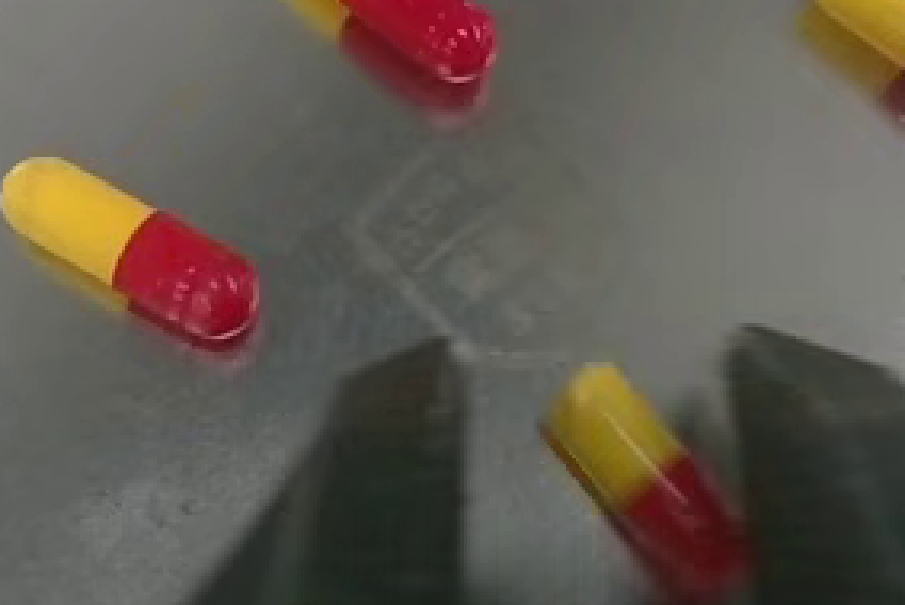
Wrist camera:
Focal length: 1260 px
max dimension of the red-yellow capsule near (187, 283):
1 inch.
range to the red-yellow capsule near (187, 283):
4 inches.
